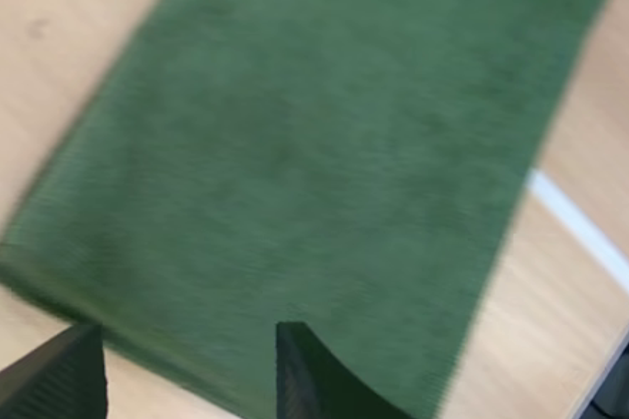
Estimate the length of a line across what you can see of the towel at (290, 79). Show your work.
Actual size ≈ 20.0 cm
Endpoints: (146, 20), (526, 176)
Size in the image = √((526 - 146)² + (176 - 20)²) = 411 px
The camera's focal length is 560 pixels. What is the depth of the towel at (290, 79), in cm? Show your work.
Distance from the camera = focal length × actual size / size in the image = 560 × 20.0 / 411 = 27.3 cm
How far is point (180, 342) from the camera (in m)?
0.224
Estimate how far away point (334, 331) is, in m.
0.242
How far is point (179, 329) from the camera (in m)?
0.225
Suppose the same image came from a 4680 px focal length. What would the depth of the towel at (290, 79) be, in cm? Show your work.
Distance from the camera = focal length × actual size / size in the image = 4680 × 20.0 / 411 = 227.7 cm
